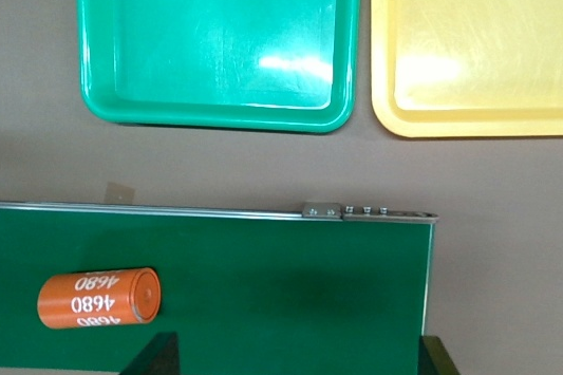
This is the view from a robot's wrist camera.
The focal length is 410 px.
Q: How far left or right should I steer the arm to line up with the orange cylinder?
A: 149mm to the left.
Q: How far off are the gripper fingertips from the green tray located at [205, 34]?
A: 327mm.
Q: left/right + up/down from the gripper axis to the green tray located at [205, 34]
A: 104mm to the left and 188mm up.
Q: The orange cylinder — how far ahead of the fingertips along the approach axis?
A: 152mm.
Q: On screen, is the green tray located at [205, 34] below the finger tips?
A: No.
